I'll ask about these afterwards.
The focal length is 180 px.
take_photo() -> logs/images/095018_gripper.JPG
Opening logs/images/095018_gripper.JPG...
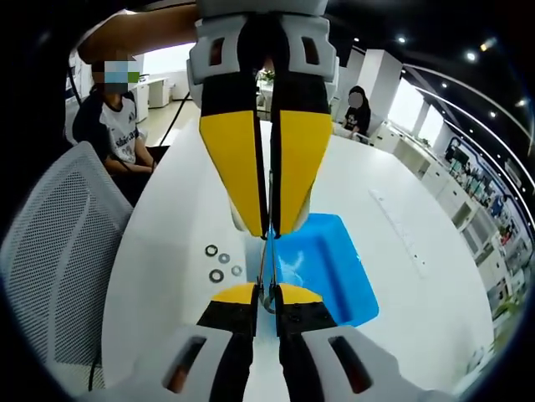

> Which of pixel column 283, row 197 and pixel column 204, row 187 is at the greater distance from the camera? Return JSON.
{"answer": "pixel column 204, row 187"}
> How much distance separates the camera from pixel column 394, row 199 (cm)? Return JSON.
{"answer_cm": 46}
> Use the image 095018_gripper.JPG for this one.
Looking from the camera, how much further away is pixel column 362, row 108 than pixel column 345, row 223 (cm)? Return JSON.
{"answer_cm": 138}
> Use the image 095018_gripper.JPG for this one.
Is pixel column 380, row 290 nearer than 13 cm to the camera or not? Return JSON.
{"answer": false}
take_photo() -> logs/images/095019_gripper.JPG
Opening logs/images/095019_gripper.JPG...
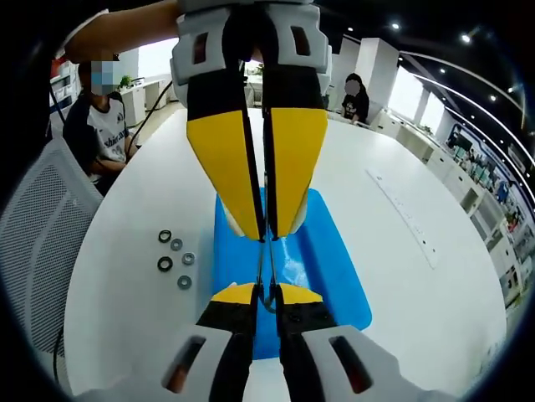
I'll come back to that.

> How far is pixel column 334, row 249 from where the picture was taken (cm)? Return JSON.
{"answer_cm": 17}
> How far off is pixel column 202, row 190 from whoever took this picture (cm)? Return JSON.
{"answer_cm": 26}
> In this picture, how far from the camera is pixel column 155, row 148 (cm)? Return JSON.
{"answer_cm": 34}
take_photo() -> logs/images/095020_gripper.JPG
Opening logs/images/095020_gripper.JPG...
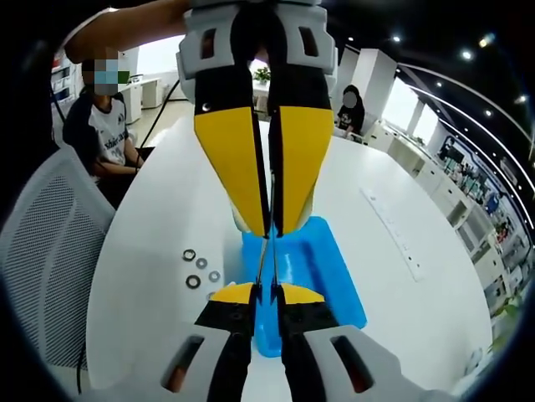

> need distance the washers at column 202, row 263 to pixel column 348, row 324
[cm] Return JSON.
{"answer_cm": 20}
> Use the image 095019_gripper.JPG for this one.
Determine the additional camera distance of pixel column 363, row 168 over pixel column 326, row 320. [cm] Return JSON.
{"answer_cm": 34}
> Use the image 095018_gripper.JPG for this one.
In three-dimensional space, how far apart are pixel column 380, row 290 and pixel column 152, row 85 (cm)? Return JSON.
{"answer_cm": 448}
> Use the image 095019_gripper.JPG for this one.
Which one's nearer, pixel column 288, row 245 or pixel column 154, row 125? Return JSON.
{"answer": "pixel column 288, row 245"}
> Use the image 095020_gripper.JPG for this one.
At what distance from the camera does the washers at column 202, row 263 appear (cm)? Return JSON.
{"answer_cm": 21}
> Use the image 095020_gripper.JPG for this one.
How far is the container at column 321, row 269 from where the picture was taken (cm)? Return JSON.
{"answer_cm": 24}
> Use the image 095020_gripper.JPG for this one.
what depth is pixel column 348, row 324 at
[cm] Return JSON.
{"answer_cm": 16}
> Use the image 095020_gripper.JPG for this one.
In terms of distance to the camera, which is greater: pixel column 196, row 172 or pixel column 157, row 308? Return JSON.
{"answer": "pixel column 196, row 172"}
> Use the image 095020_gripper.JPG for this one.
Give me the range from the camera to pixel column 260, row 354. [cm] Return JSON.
{"answer_cm": 14}
